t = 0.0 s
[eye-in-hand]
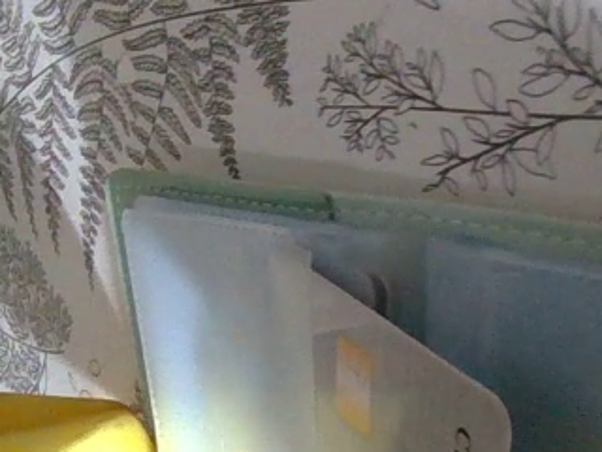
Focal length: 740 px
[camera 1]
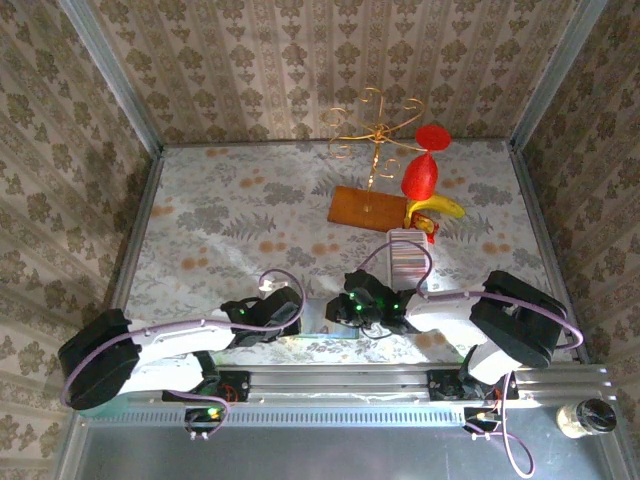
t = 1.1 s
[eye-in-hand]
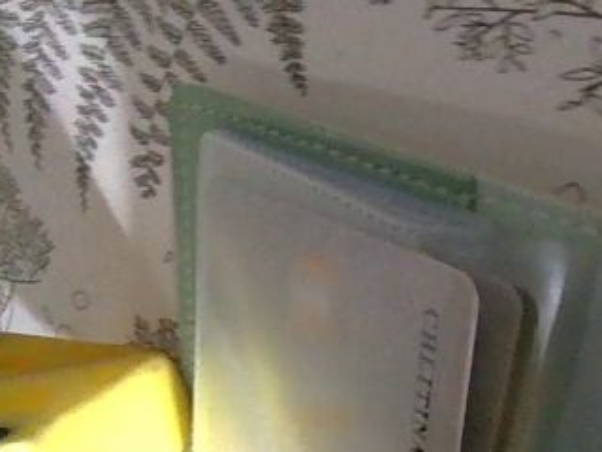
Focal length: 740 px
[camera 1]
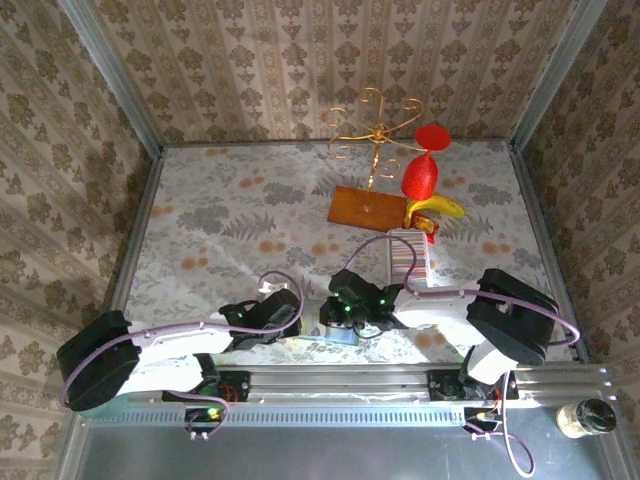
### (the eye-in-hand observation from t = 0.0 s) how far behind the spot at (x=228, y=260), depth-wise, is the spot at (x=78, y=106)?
About 53 mm

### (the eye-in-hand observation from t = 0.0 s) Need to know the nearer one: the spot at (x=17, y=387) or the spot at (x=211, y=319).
The spot at (x=211, y=319)

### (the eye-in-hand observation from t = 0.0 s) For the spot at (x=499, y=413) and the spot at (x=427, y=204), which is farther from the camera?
The spot at (x=427, y=204)

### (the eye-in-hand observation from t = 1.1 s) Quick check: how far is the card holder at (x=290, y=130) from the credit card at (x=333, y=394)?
About 42 mm

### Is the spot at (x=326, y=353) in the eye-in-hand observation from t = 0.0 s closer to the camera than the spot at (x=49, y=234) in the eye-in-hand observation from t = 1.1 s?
Yes

